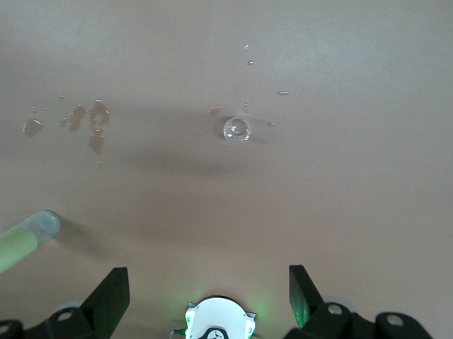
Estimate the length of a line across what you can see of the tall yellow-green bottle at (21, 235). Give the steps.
Real span ≈ 7.3 cm
Endpoints: (15, 226), (33, 251)
Apparent span = √((33 - 15)² + (251 - 226)²) = 31 px
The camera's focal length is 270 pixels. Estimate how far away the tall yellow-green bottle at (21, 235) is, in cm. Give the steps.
Distance = focal length × real span / apparent span = 270 × 7.3 / 31 = 63.6 cm
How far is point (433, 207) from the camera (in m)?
0.589
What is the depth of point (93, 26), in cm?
54.8
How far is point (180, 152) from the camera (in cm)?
61.3
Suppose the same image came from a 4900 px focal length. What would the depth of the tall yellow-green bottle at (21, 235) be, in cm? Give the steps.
Distance = focal length × real span / apparent span = 4900 × 7.3 / 31 = 1153.9 cm
